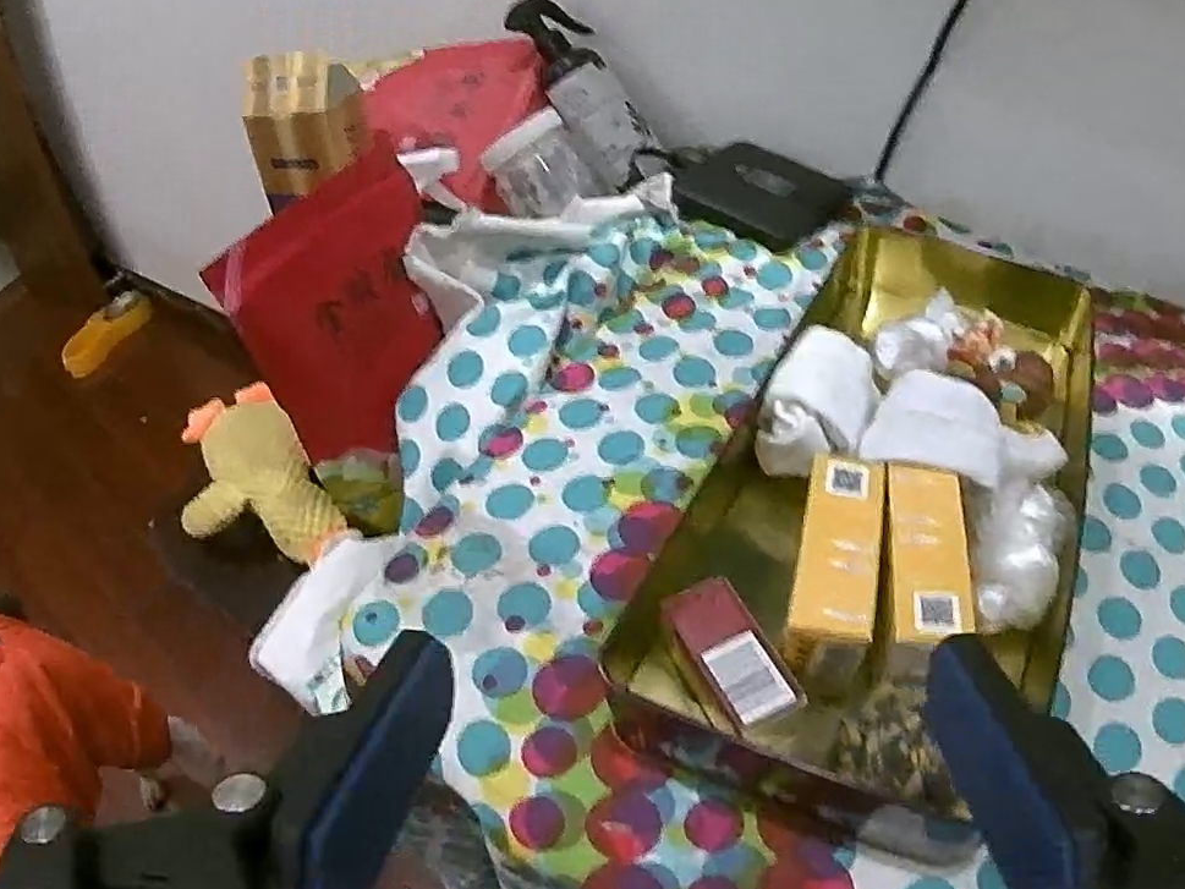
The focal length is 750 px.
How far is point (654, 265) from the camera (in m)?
0.515
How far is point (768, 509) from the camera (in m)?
0.348
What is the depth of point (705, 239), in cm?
51.3
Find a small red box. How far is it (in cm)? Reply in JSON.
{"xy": [730, 651], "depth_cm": 26.5}
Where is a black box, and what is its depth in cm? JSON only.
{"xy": [755, 186], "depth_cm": 53.2}
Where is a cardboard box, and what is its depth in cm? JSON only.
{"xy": [296, 125], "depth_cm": 45.6}
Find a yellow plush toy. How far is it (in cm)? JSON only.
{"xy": [259, 479], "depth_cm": 49.6}
